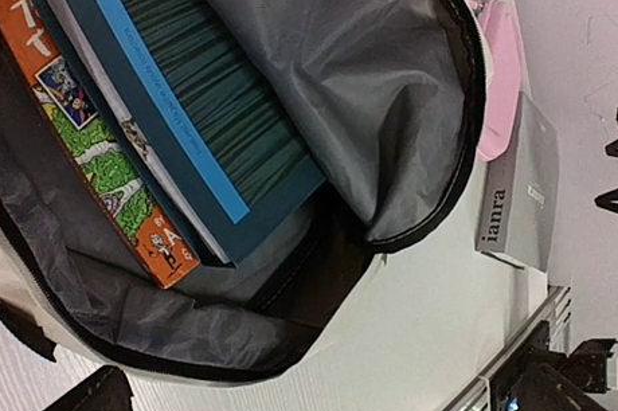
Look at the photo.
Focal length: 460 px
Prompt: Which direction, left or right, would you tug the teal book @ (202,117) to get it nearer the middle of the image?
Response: Right.

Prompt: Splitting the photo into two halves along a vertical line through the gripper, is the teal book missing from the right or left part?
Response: Right.

